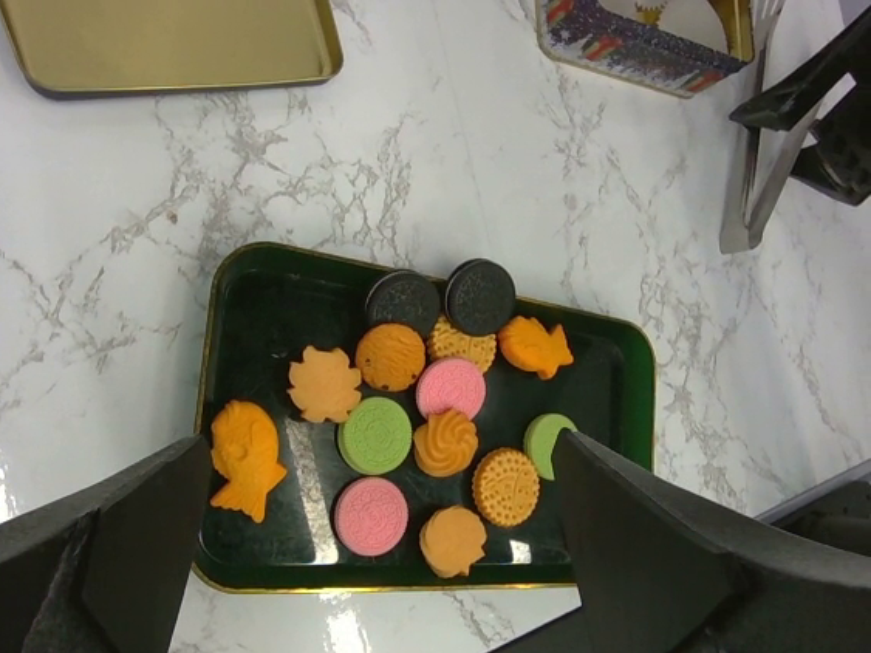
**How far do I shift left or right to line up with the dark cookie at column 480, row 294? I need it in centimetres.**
Right 5.9 cm

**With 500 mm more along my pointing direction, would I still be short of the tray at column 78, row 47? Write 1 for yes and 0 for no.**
0

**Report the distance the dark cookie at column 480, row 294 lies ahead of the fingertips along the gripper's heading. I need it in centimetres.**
18.6 cm

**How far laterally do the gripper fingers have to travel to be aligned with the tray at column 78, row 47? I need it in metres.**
Left 0.156 m

